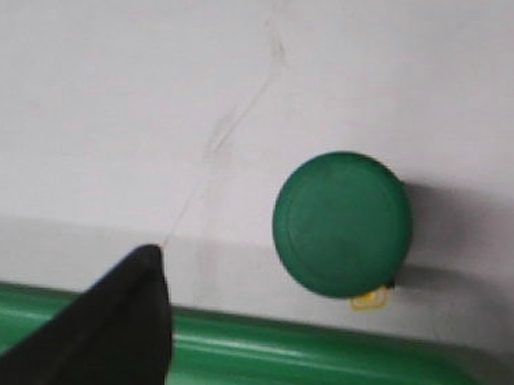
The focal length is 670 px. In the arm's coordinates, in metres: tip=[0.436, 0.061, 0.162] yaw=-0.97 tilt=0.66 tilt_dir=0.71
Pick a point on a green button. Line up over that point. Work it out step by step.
Green button: pixel (341, 214)
Spot straight below the gripper: (379, 297)
Error right in the picture ≈ -0.010 m
Error up in the picture ≈ 0.023 m
Picture right, in the arm's axes = (cos(yaw), sin(yaw)) = (cos(-0.97), sin(-0.97)) = (0.565, -0.825)
Picture up, in the arm's axes = (-sin(yaw), cos(yaw)) = (0.825, 0.565)
Move = error right × picture right + error up × picture up = -0.010 × (0.565, -0.825) + 0.023 × (0.825, 0.565) = (0.013, 0.021) m
Goal = tip + move = (0.436, 0.061) + (0.013, 0.021) = (0.449, 0.082) m
Distance to move = √(0.013² + 0.021²) = 0.025 m
Lined up already (within 0.02 m)? 0.025 ≥ 0.02, so no
